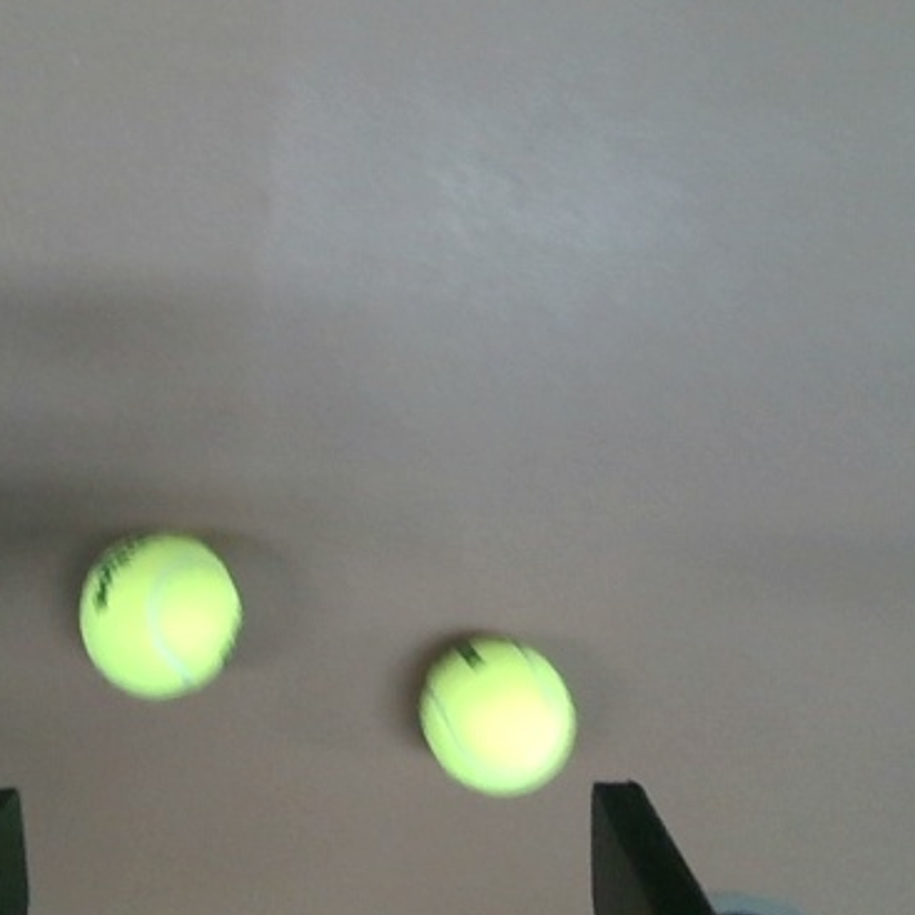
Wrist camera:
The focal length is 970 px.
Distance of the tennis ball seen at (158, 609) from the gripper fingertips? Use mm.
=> Estimated at 233 millimeters.
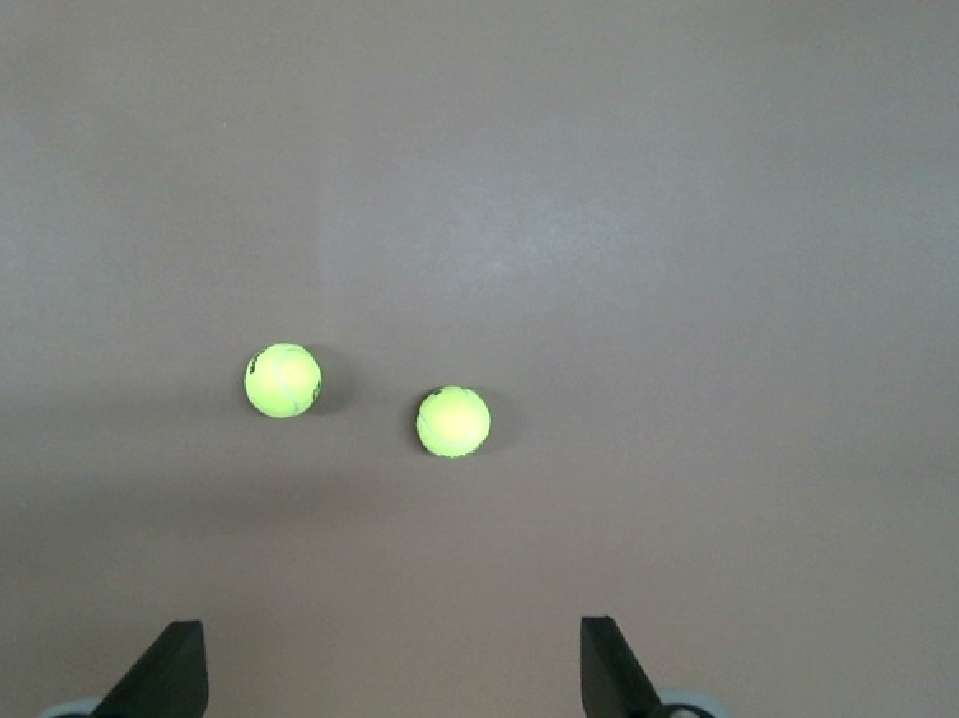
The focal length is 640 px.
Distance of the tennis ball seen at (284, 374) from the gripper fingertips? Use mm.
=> Estimated at 410 millimeters.
